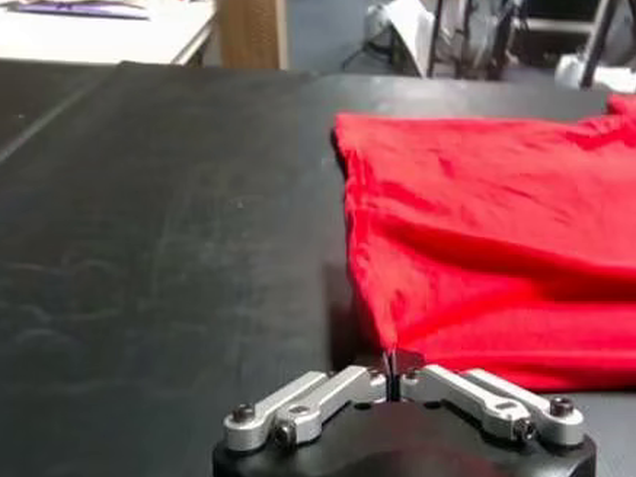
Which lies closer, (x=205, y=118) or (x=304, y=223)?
(x=304, y=223)

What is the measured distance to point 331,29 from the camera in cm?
409.8

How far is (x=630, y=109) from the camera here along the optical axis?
478mm

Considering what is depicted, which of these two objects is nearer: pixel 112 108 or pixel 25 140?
pixel 25 140

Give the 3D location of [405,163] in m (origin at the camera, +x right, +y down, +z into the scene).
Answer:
(0.069, -0.059, 0.372)

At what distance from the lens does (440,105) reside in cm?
50.1

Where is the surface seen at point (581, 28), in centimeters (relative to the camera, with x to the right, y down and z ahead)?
(199.3, -159.3, 341.7)

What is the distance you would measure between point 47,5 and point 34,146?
48.7 centimetres

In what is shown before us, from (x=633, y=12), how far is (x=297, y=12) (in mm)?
3005

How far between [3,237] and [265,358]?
0.607ft

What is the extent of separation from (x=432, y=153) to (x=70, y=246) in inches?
10.58

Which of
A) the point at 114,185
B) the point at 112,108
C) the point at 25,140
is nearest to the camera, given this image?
the point at 114,185

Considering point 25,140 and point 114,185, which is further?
point 25,140

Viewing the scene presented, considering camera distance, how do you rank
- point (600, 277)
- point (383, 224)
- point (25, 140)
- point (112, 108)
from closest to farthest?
point (600, 277)
point (383, 224)
point (25, 140)
point (112, 108)

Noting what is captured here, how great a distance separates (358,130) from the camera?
422 mm

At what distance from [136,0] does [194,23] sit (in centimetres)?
9.4

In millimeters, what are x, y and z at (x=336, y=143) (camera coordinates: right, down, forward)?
(17, -82, 414)

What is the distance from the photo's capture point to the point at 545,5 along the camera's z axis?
3448 mm

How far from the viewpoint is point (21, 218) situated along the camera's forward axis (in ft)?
1.043

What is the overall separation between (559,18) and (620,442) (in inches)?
161.68

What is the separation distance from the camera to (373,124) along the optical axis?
1.426 ft

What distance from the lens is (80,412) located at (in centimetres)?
20.4

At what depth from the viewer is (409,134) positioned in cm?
41.9
